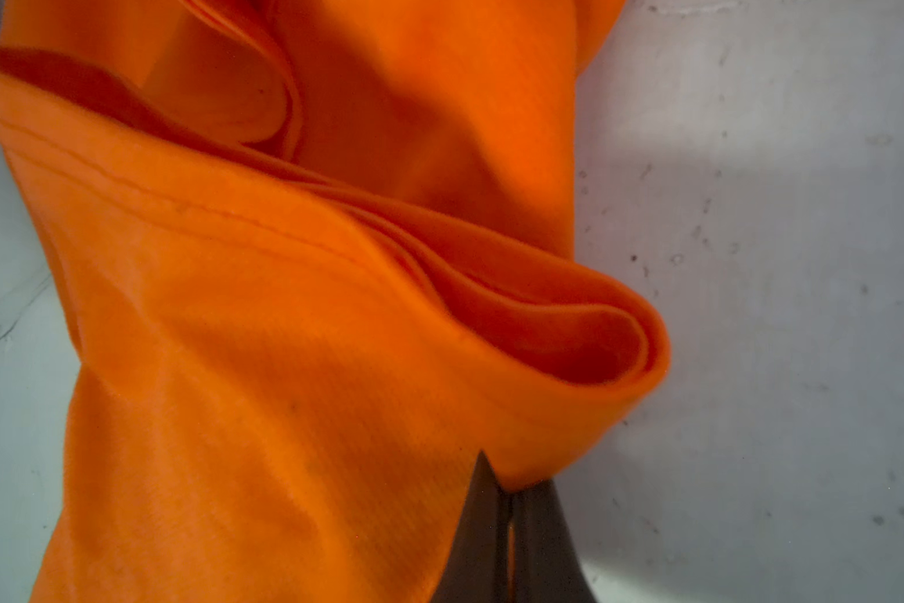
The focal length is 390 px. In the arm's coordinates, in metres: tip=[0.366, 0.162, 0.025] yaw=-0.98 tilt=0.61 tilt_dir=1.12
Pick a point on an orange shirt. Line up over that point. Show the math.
Orange shirt: at (276, 93)
Going straight down, the gripper lands at: (521, 453)
Gap right in the image ≈ -0.062 m
Gap up in the image ≈ 0.089 m
Image right, in the arm's axes = (cos(yaw), sin(yaw)) = (cos(-0.98), sin(-0.98)) = (0.557, -0.830)
Image up, in the arm's axes = (-sin(yaw), cos(yaw)) = (0.830, 0.557)
Move = gap right * image right + gap up * image up = -0.062 * (0.557, -0.830) + 0.089 * (0.830, 0.557) = (0.039, 0.101) m
Goal = tip + move = (0.366, 0.162) + (0.039, 0.101) = (0.405, 0.263) m
Distance to move = sqrt(0.039^2 + 0.101^2) = 0.108 m
Already lined up (within 0.02 m)? 0.108 >= 0.02, so no
